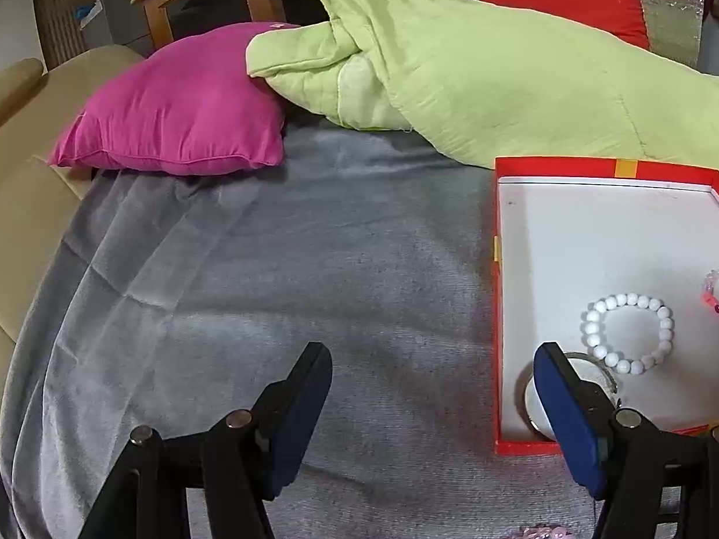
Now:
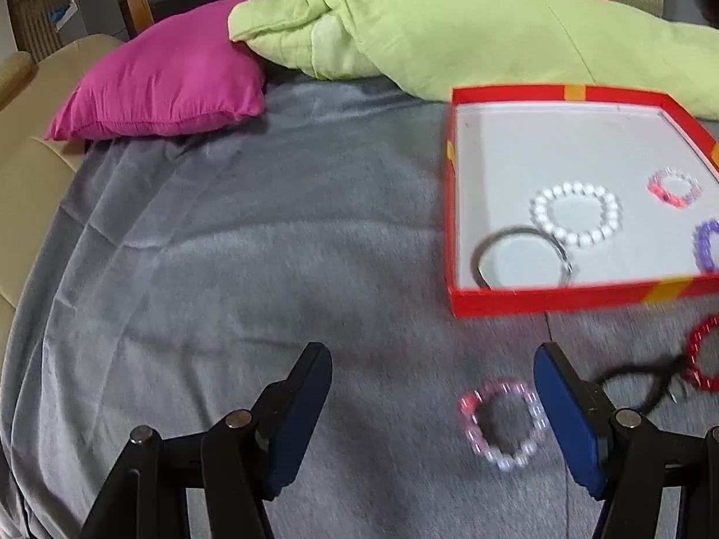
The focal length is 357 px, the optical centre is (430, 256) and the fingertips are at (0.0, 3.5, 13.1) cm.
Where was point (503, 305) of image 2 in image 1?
[547, 447]
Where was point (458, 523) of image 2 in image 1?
out of view
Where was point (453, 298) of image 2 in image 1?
[499, 445]
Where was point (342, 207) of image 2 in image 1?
[369, 303]
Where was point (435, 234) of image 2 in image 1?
[476, 347]
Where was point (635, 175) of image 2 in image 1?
[687, 279]
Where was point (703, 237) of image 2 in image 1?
out of view
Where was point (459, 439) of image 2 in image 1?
out of view
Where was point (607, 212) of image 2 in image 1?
[660, 332]
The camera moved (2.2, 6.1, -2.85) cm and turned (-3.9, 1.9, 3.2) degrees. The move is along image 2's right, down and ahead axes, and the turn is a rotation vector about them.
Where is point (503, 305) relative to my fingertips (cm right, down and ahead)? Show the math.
Same point in image 1: (547, 447)
Lens distortion: too large to triangulate
Estimated depth ≈ 19.9 cm
Right of the camera = (x − centre x) × depth / focal length = (503 − 430) × 19.9 / 357 = 4.1 cm
Down from the camera = (y − centre y) × depth / focal length = (305 − 256) × 19.9 / 357 = 2.7 cm
Offset = (right, down, depth) − fingertips = (4.1, 2.7, 19.9) − (0.0, 3.5, 13.1) = (4.1, -0.8, 6.8) cm
Between the fingers? no
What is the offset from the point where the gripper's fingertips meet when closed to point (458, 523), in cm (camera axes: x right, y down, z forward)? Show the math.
Same point in image 1: out of view, so can't triangulate
Estimated depth ≈ 13.6 cm
Right of the camera ≈ 1.4 cm
Down from the camera ≈ 12.8 cm
Offset = (right, down, depth) − fingertips = (1.4, 12.8, 13.6) − (0.0, 3.5, 13.1) = (1.4, 9.3, 0.5) cm
Between the fingers? no
